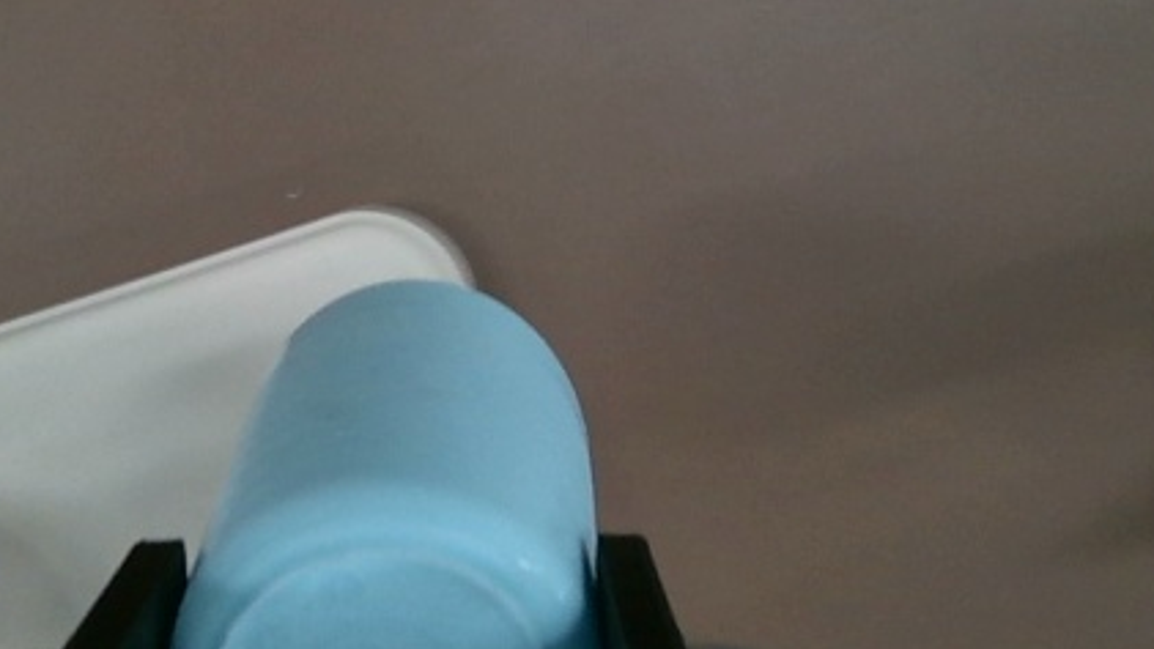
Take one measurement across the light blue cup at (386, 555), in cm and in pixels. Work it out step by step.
True size ≈ 5.0 cm
Endpoints: (201, 555), (590, 555)
Size in pixels = 590 - 201 = 389 px
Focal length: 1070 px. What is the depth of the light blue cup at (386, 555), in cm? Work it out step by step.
Depth = focal length * true size / size in pixels = 1070 * 5.0 / 389 = 13.8 cm
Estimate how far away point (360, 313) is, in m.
0.195
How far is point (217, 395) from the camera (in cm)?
35.7
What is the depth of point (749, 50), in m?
0.357
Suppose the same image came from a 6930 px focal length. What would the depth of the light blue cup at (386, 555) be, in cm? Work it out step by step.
Depth = focal length * true size / size in pixels = 6930 * 5.0 / 389 = 89.1 cm
